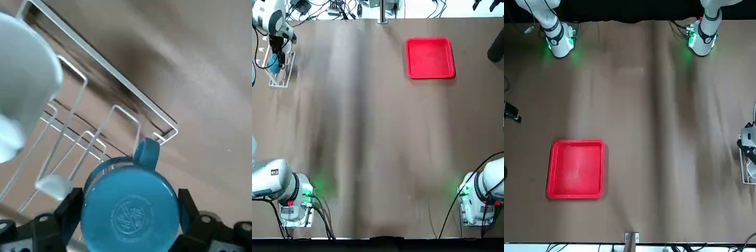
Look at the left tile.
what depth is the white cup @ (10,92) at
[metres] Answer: 0.123 metres
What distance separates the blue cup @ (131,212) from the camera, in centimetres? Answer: 13.2 centimetres
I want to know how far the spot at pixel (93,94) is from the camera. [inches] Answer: 10.9 inches
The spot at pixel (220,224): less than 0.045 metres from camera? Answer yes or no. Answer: no
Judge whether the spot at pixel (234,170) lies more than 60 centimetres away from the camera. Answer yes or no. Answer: no
